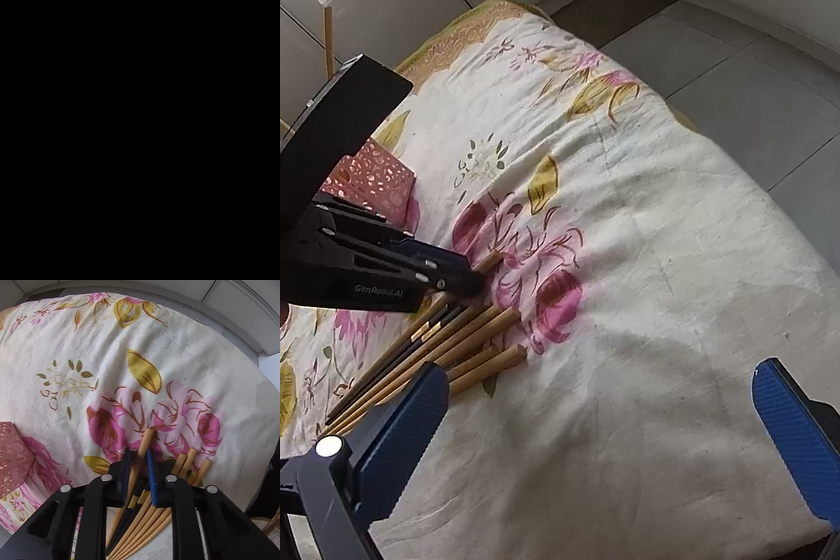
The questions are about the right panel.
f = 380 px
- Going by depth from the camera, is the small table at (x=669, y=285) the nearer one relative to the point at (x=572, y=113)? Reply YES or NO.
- YES
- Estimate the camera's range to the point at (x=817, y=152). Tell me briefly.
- I'd say 461 millimetres.
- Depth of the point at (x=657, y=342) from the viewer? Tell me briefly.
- 170 millimetres.
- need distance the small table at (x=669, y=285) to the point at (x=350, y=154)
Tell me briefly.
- About 156 millimetres.
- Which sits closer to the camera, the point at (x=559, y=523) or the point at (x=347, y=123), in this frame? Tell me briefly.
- The point at (x=347, y=123), I think.
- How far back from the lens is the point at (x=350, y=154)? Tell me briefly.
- The camera is 133 millimetres from the point at (x=350, y=154).
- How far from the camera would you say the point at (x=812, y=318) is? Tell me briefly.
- Looks like 134 millimetres.
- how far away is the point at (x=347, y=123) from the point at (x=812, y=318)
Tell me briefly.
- I'd say 207 millimetres.
